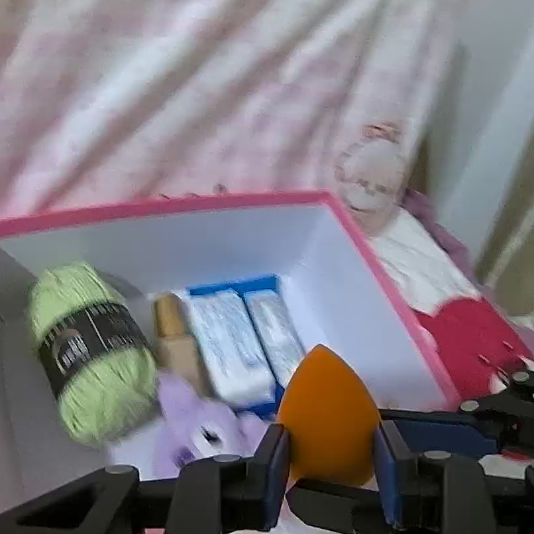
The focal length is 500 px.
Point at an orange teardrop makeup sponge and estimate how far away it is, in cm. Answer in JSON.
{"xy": [328, 409], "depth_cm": 15.0}
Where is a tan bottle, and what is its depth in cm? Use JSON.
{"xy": [177, 346], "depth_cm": 35.0}
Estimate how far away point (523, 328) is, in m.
0.56
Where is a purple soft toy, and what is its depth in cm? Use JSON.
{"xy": [199, 427], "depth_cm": 30.0}
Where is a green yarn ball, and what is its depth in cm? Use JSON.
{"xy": [110, 394], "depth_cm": 28.0}
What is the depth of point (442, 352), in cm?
47.8
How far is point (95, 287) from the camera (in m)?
0.31
